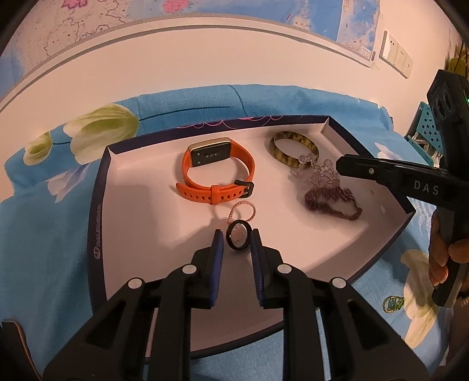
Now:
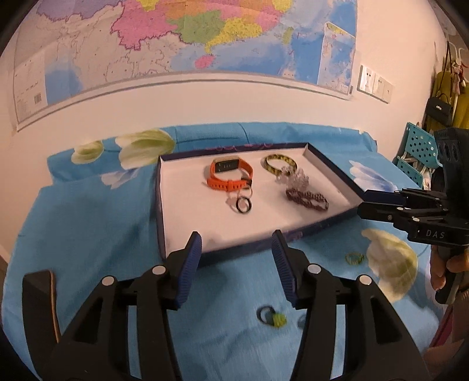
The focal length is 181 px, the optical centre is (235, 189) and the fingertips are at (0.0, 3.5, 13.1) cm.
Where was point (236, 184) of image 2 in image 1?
[225, 192]
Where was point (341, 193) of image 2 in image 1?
[375, 194]
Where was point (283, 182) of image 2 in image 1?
[301, 179]
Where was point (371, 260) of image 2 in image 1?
[407, 298]
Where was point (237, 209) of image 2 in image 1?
[228, 243]
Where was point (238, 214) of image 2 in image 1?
[230, 250]
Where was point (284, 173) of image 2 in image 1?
[303, 164]
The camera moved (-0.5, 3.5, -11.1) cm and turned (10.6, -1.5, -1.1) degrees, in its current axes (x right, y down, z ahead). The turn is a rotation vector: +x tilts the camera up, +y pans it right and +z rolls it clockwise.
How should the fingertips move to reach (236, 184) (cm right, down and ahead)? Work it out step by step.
Same point in image 1: (225, 192)
Lens distortion: small
Corrected for the turn = (225, 192) rotated by (-10.6, 1.5, 1.1) degrees = (229, 226)
Parallax in y = 226 - 184 = 42 px
Pixels from centre = 226 - 189 = 37 px
Depth = (focal length * move down - pixels from centre * move ahead) / parallax = (181 * 3.5 - 37 * (-11.1)) / 42 = (633.5 - (-410.7)) / 42 = 1044.2 / 42 = 24.9 cm
Right of the camera = (x - centre x) * depth / focal length = (236 - 235) * 24.9 / 181 = 0.1 cm
Down from the camera = (y - centre y) * depth / focal length = (184 - 189) * 24.9 / 181 = -0.7 cm
Offset = (right, down, depth) - fingertips = (0.1, -0.7, 24.9) - (0.0, 3.5, 13.1) = (0.1, -4.2, 11.8) cm
Between the fingers? no
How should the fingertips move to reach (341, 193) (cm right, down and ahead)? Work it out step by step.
Same point in image 1: (375, 194)
Lens distortion: too large to triangulate
Estimated depth ~ 27.9 cm
Right of the camera ~ 18.6 cm
Down from the camera ~ 0.8 cm
Offset = (right, down, depth) - fingertips = (18.6, 0.8, 27.9) - (0.0, 3.5, 13.1) = (18.6, -2.7, 14.8) cm
Between the fingers? no
